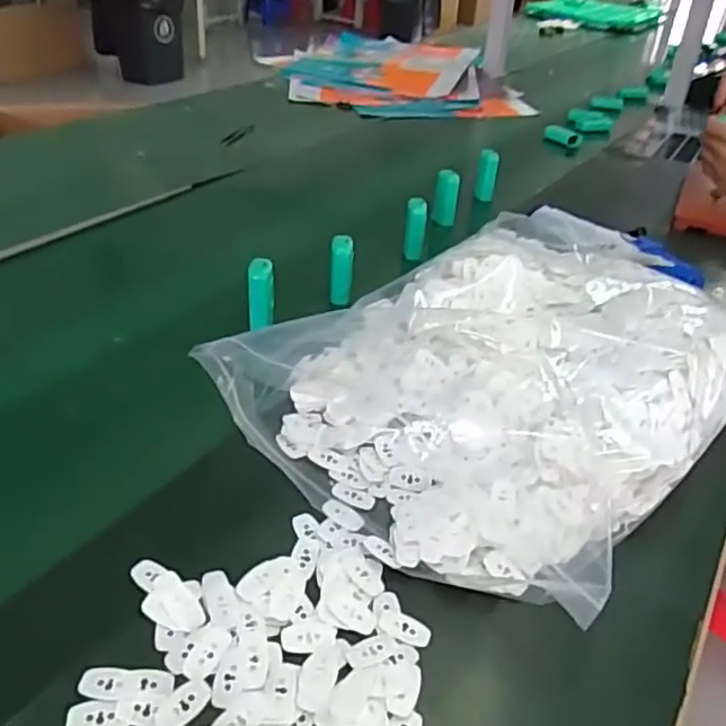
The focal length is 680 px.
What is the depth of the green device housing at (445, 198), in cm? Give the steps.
Opposite edges: (450, 169), (441, 227)
Real size ≈ 7.8 cm
Apparent size = √((450 - 441)² + (227 - 169)²) = 59 px
Depth = focal length × real size / apparent size = 680 × 7.8 / 59 = 89.9 cm
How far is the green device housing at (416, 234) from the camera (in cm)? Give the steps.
Opposite edges: (418, 197), (412, 262)
Real size ≈ 7.7 cm
Apparent size = √((418 - 412)² + (262 - 197)²) = 65 px
Depth = focal length × real size / apparent size = 680 × 7.7 / 65 = 80.6 cm
